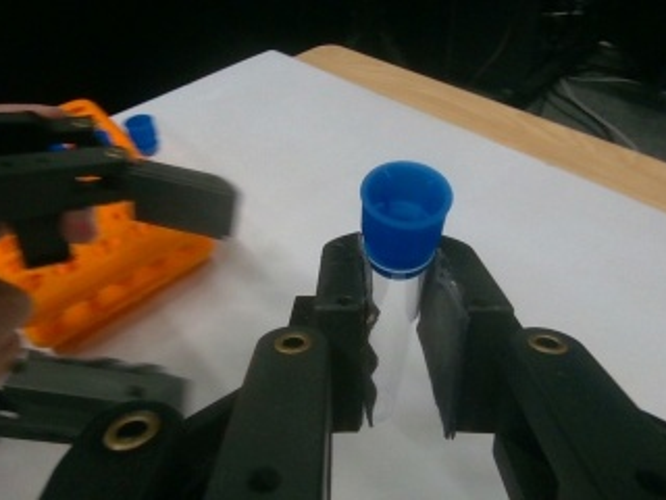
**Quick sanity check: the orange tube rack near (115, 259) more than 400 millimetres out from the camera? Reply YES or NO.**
NO.

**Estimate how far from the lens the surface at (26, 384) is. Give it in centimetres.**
It's 10.4 centimetres away.

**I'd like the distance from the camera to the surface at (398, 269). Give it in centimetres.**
Approximately 8.1 centimetres.

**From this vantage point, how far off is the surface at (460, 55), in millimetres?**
That's 1490 millimetres.

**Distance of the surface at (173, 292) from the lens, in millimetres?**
It's 316 millimetres away.

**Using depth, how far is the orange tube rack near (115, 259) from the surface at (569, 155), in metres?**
I get 0.391 metres.

